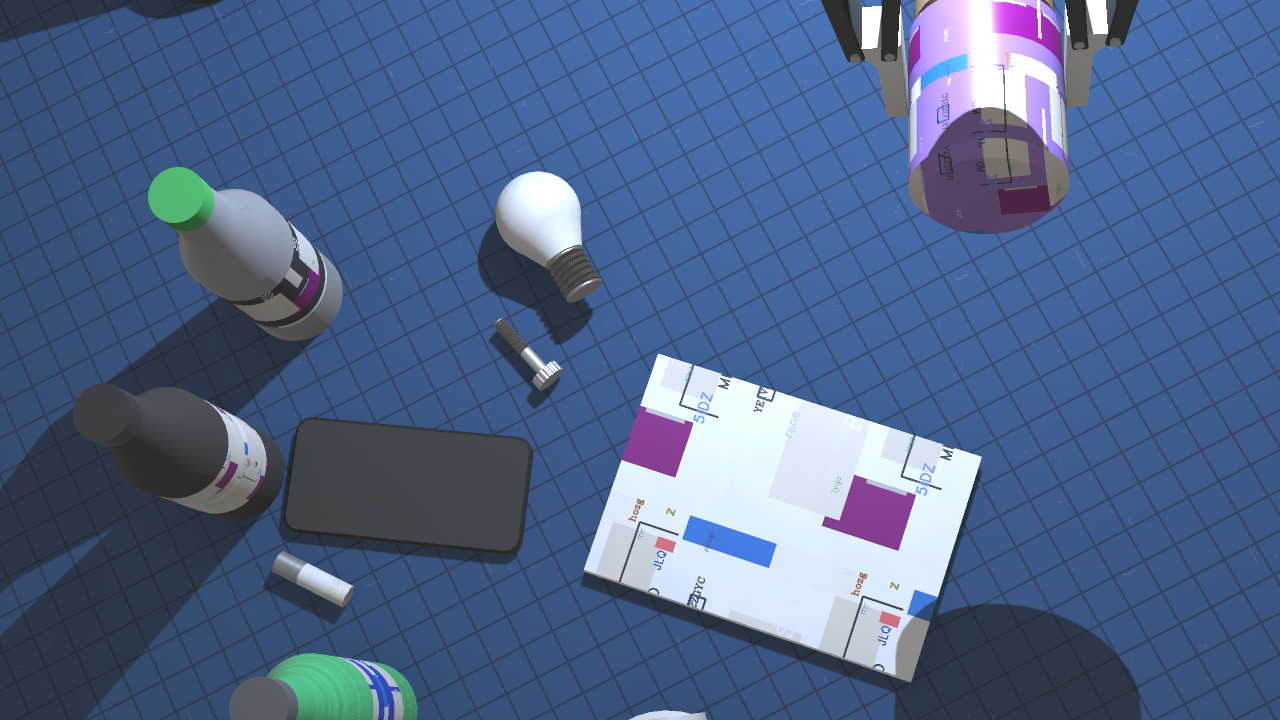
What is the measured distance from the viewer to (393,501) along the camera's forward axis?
1.172 meters

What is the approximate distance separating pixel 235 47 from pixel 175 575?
1.133 ft

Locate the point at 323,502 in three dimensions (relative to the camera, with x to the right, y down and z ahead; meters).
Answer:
(-0.195, 0.088, 1.176)

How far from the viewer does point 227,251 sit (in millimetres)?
1041

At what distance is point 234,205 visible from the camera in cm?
104.1

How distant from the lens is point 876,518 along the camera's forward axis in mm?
1142

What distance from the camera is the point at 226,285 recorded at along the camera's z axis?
1066mm

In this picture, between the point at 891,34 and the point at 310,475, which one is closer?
the point at 891,34

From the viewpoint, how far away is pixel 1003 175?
833mm

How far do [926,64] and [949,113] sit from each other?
0.037m

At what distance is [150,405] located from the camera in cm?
100.6

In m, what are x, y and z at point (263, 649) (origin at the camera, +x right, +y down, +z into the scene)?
(-0.231, 0.178, 1.171)

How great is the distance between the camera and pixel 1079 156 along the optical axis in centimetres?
118.2

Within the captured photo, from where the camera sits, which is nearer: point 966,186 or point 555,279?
point 966,186

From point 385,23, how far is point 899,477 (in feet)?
1.455

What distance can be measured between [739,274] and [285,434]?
0.989ft
